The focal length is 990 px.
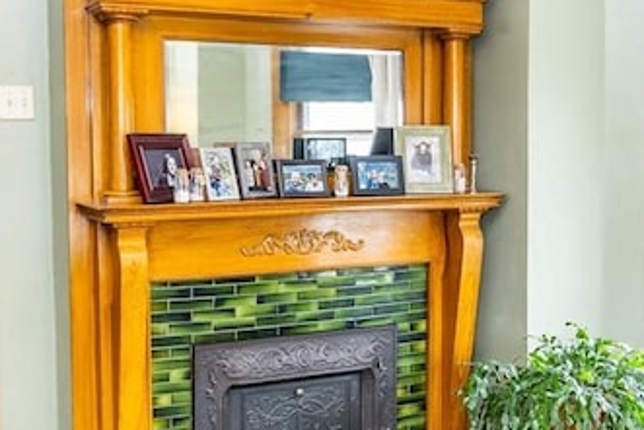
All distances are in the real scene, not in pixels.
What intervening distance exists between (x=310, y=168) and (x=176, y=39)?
0.54 meters

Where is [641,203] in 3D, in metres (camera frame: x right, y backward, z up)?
(1.06, -3.25, 0.04)

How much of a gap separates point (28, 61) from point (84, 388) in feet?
3.19

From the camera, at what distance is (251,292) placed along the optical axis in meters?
3.01

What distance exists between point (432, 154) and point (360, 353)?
26.7 inches

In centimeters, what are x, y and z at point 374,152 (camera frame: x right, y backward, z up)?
(17, -318, 20)

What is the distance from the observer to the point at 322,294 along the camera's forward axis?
3.12 metres

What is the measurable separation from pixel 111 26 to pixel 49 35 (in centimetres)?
33

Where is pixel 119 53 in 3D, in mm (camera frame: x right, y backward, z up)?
(-554, -2742, 443)

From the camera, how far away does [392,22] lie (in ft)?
10.1

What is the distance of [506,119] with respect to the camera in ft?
10.4

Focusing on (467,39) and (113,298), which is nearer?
(113,298)

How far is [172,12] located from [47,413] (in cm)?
127

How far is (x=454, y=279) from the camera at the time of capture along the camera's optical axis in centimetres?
323

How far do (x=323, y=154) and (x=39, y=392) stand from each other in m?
1.13

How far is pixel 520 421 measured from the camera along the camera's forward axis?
2.78m

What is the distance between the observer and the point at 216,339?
9.76 ft

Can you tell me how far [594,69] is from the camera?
10.4 feet

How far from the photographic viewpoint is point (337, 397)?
10.4ft
